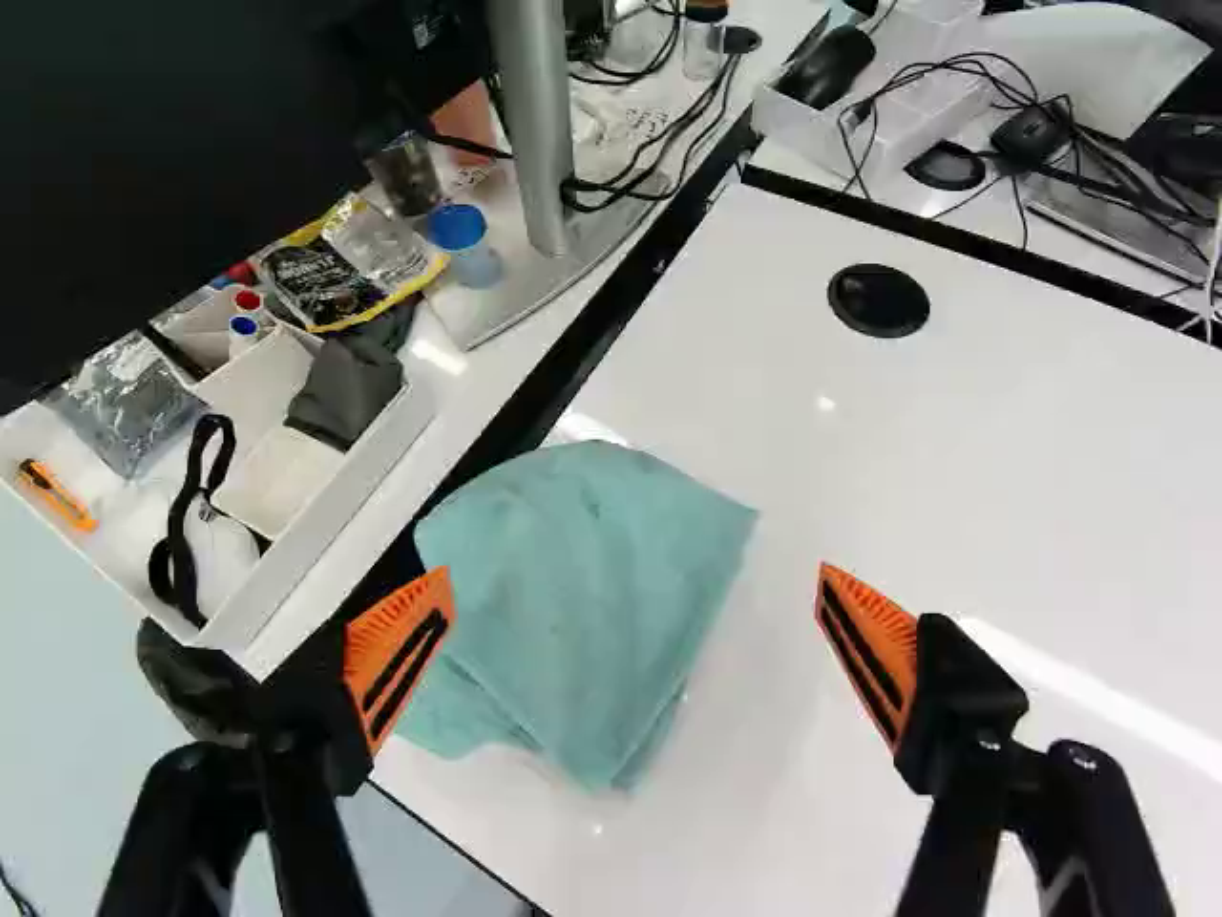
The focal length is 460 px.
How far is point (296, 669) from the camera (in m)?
0.113
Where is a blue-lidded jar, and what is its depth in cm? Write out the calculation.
Position in the image: (455, 224)
Opposite edges: (446, 207), (486, 287)
Span in pixels = sqrt((486 - 446)**2 + (287 - 207)**2) = 89 px
Physical span ~ 8.5 cm
Depth = focal length * physical span / span in pixels = 460 * 8.5 / 89 = 43.9 cm
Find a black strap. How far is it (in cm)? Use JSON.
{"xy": [172, 562], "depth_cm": 33.7}
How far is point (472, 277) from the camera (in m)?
0.450
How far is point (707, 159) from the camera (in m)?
0.563
